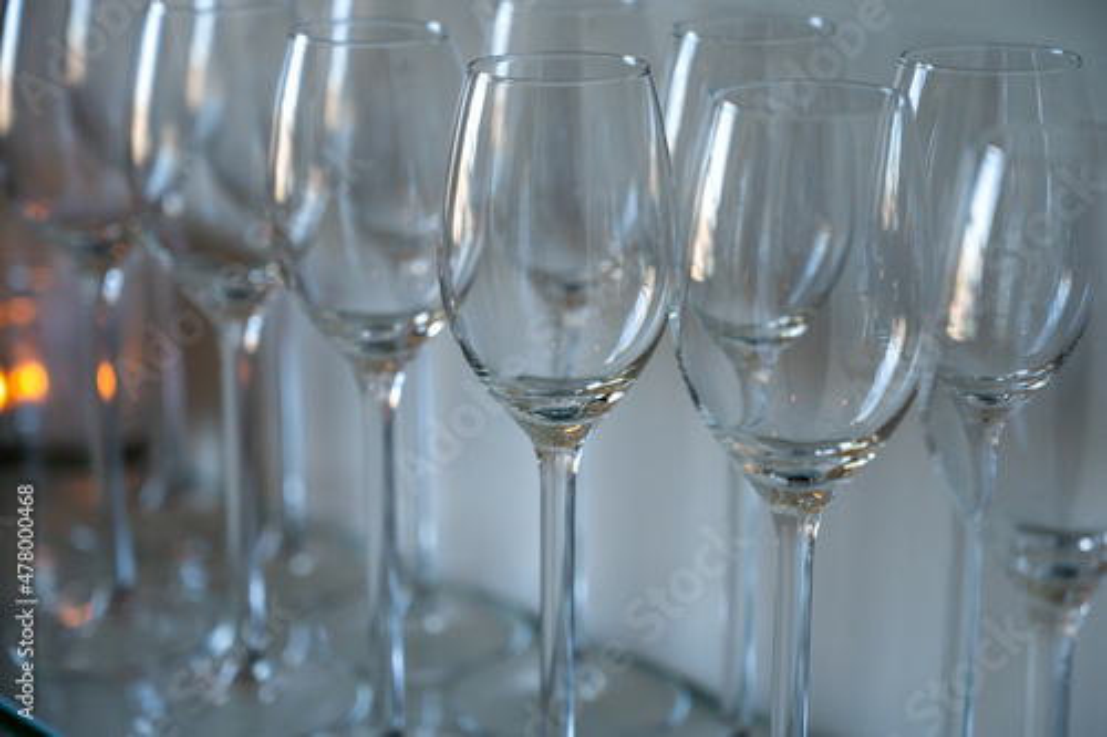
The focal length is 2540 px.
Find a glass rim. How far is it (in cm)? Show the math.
Pixel: (813, 85)
Edge pixels: (711, 98), (908, 100)
Size in the image = sqrt((908 - 711)^2 + (100 - 98)^2) = 197 px
Actual size: about 4.6 cm
Depth = focal length * actual size / size in the image = 2540 * 4.6 / 197 = 59.3 cm
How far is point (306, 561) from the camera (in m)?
0.918
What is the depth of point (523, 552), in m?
0.871
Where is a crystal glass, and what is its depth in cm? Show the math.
Pixel: (370, 266)
Edge pixels: (357, 21), (397, 731)
Size in the image = sqrt((397 - 357)^2 + (731 - 21)^2) = 711 px
Actual size: about 19.6 cm
Depth = focal length * actual size / size in the image = 2540 * 19.6 / 711 = 70.0 cm
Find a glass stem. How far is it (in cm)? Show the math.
Pixel: (384, 545)
Edge pixels: (379, 372), (388, 731)
Size in the image = sqrt((388 - 379)^2 + (731 - 372)^2) = 359 px
Actual size: about 10.7 cm
Depth = focal length * actual size / size in the image = 2540 * 10.7 / 359 = 75.7 cm
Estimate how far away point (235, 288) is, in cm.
78.0
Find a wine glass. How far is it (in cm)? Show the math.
Pixel: (683, 116)
Edge pixels: (729, 16), (736, 727)
Size in the image = sqrt((736 - 729)^2 + (727 - 16)^2) = 711 px
Actual size: about 19.5 cm
Depth = focal length * actual size / size in the image = 2540 * 19.5 / 711 = 69.7 cm
